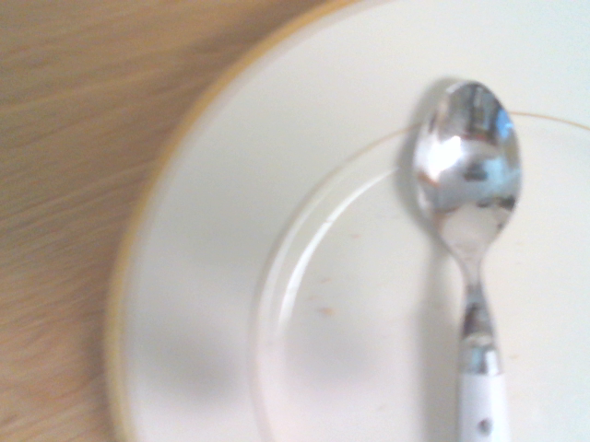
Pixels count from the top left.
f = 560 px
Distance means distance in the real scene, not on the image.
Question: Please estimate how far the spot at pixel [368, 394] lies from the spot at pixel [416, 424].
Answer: 2.0 cm

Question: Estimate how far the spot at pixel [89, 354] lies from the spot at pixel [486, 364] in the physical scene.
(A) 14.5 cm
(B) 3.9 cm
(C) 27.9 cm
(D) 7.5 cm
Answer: (A) 14.5 cm

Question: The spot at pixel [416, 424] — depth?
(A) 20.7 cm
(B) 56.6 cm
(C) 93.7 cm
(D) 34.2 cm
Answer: (A) 20.7 cm

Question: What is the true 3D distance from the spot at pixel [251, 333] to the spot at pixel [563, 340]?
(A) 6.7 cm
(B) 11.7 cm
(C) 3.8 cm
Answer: (B) 11.7 cm

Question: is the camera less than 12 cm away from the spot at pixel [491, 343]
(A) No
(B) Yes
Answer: (A) No

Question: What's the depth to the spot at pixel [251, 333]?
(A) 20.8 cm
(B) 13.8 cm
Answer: (A) 20.8 cm

